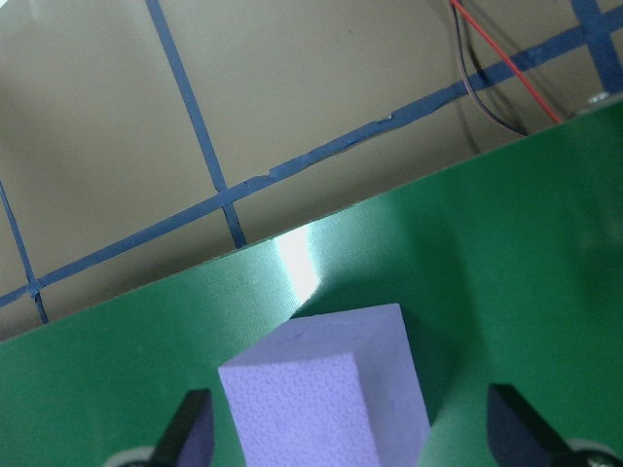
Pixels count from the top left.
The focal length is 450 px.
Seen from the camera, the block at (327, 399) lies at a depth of 16.2 centimeters.
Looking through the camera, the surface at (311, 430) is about 16.6 centimeters away.
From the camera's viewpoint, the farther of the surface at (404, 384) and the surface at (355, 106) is the surface at (355, 106).
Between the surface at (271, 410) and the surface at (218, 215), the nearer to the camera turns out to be the surface at (271, 410).
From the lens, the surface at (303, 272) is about 22.9 centimeters away.
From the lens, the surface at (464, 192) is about 19.2 centimeters away.
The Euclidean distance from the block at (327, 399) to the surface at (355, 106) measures 18.3 centimeters.
